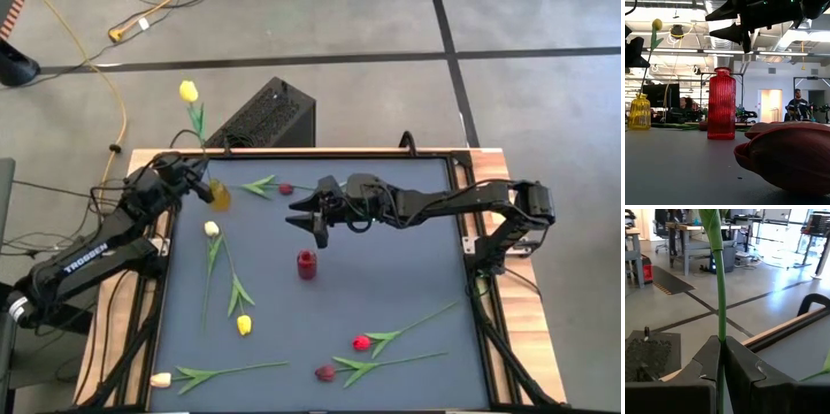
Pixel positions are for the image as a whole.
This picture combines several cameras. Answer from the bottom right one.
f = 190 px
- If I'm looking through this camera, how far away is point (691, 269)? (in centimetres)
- 351.3 cm.
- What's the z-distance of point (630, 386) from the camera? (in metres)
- 0.033 m.
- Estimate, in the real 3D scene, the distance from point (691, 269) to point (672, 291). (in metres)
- 1.060 m.
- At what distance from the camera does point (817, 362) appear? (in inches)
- 16.9 in.
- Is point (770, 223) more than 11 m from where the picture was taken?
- No.
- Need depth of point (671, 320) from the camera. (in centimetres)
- 195.6 cm.
